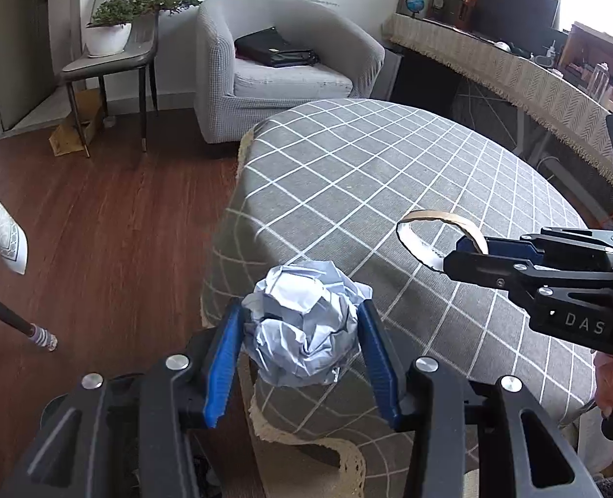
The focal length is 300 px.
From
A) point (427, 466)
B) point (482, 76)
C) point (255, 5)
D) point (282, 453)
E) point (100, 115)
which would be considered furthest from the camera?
point (100, 115)

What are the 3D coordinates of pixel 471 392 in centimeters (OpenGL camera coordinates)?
(4.8, -4.2, -7.1)

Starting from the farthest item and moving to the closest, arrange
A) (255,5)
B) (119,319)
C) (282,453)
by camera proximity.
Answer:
(255,5)
(119,319)
(282,453)

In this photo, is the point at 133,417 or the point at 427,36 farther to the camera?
the point at 427,36

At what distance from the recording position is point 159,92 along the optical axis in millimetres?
1316

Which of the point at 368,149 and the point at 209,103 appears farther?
the point at 209,103

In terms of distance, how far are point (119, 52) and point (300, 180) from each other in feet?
4.290

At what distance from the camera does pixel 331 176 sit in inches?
10.19

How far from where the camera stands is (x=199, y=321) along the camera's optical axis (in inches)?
27.06

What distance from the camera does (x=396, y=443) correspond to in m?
0.173

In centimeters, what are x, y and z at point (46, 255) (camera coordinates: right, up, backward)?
(-83.2, -3.8, -69.5)

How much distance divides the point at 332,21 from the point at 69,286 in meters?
1.443

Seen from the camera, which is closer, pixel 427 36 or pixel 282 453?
pixel 282 453

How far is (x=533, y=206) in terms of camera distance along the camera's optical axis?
1.001 feet

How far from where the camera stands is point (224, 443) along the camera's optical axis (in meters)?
0.507

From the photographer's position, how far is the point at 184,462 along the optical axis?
0.047 m

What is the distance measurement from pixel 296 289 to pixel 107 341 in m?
0.713

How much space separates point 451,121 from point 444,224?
326 millimetres

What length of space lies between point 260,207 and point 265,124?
0.479ft

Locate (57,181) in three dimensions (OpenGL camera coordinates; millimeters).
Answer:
(-1054, 264, -923)

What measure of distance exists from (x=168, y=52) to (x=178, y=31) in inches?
5.09

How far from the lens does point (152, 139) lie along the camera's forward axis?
1.208 meters

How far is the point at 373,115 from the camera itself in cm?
38.5
